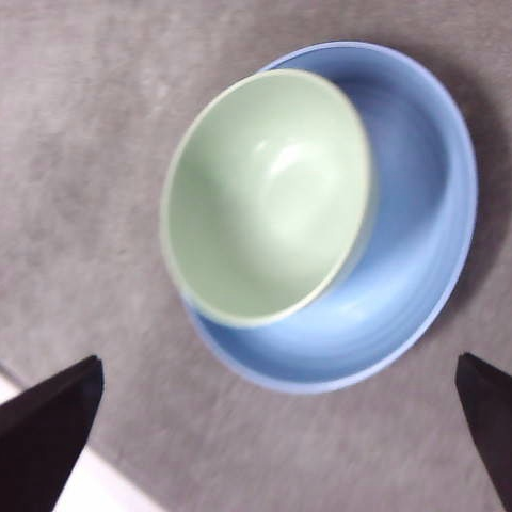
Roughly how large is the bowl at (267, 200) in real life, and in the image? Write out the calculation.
True span ≈ 13.7 cm
Opposite edges: (267, 72), (267, 323)
Span in pixels = 323 - 72 = 251 px
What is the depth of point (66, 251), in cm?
44.8
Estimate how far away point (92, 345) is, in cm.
40.9
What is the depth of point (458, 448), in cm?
24.0
